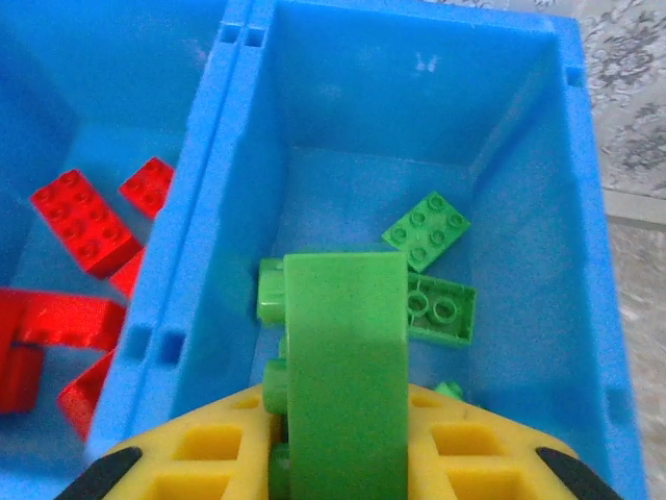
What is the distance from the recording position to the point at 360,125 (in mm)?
241

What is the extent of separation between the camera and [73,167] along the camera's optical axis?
27.1 centimetres

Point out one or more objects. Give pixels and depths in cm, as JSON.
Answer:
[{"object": "blue bin", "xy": [224, 135], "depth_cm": 15.6}, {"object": "green lego", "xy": [343, 355], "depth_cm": 6.4}]

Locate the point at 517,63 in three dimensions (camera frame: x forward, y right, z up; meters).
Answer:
(0.189, 0.086, 0.088)

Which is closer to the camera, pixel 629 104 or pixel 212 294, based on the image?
pixel 212 294

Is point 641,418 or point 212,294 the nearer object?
point 212,294

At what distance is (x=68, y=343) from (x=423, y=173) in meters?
0.228

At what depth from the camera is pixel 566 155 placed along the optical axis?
0.544 feet

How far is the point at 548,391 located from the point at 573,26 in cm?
16.2

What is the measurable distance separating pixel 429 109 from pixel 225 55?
0.363 feet

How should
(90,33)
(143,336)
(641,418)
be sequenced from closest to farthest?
(143,336)
(90,33)
(641,418)

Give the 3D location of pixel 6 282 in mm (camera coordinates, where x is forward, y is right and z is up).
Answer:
(238, -194, -19)

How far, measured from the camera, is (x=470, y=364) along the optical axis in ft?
0.754

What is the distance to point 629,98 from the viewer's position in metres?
0.232

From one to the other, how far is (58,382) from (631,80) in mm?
356

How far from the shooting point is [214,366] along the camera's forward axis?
0.524 feet

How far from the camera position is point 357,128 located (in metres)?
0.243

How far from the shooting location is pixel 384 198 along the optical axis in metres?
0.269
